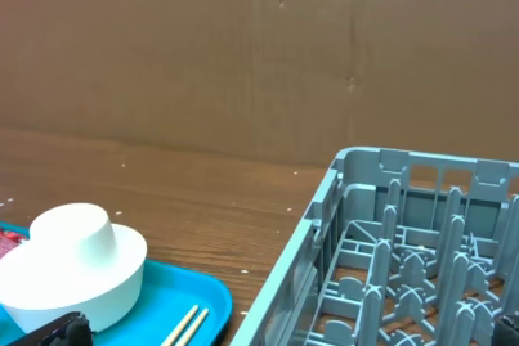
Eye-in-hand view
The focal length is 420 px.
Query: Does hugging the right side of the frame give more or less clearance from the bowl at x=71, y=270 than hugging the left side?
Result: more
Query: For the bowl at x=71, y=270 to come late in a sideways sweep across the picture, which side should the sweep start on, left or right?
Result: right
